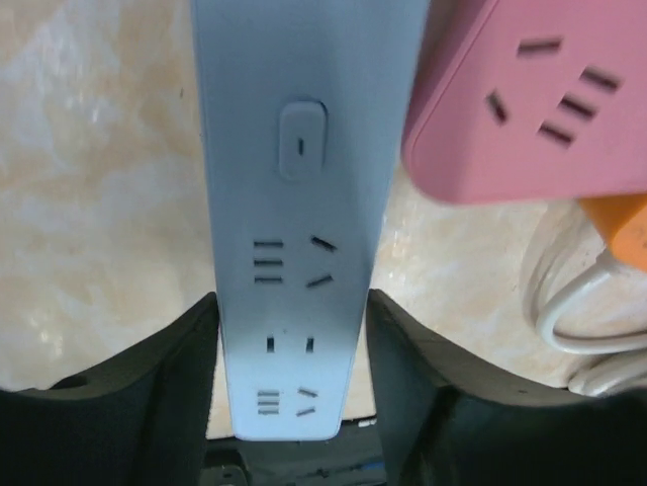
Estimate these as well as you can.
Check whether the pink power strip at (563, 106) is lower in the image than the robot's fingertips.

no

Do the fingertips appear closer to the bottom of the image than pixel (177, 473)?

no

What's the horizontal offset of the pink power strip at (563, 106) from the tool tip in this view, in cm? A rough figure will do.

6 cm right

